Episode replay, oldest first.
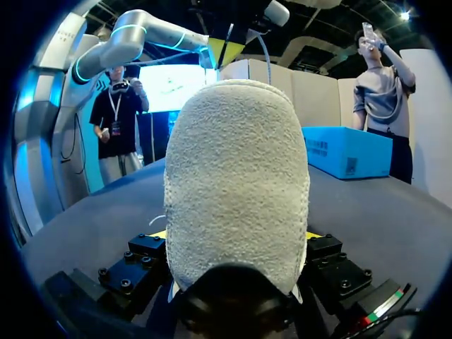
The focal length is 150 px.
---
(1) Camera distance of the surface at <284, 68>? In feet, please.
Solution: 5.3 ft.
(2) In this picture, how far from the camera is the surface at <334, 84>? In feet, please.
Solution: 5.3 ft.
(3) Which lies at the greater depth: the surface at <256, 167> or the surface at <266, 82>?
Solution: The surface at <266, 82>.
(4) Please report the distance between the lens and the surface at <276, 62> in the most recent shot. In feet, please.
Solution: 13.1 ft.
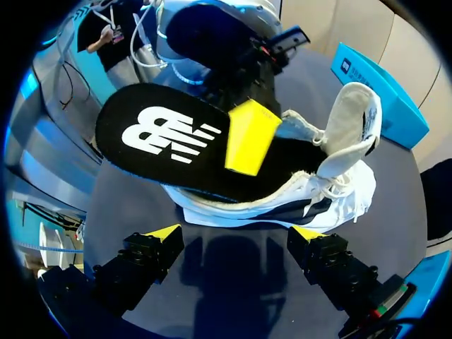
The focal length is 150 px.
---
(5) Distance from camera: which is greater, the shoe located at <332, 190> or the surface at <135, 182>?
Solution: The surface at <135, 182>.
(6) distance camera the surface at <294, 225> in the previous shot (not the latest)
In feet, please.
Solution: 0.2 ft.
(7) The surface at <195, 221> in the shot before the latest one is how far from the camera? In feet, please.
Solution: 0.2 ft.
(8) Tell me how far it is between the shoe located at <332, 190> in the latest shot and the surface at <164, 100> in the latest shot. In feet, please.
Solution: 0.5 ft.
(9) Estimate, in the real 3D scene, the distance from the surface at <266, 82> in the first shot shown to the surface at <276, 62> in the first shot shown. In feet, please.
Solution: 12.5 ft.
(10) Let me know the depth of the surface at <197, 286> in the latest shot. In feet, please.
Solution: 0.5 ft.
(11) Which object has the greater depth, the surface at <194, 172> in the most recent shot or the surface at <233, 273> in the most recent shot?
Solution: The surface at <233, 273> in the most recent shot.
